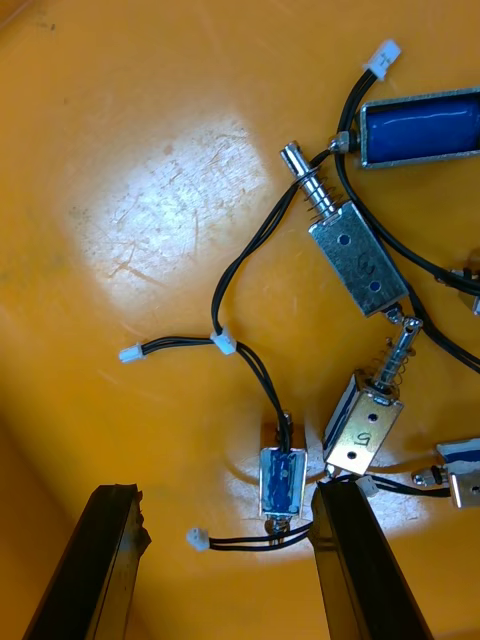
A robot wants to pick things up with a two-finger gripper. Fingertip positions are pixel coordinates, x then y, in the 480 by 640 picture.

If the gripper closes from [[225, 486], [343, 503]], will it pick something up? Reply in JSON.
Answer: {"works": true}

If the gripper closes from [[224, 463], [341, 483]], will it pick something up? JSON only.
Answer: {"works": true}

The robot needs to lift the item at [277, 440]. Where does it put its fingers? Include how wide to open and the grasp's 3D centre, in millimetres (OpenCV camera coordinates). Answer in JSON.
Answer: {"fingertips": [[234, 468], [337, 482]], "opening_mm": 38, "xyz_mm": [20, 60, 144]}

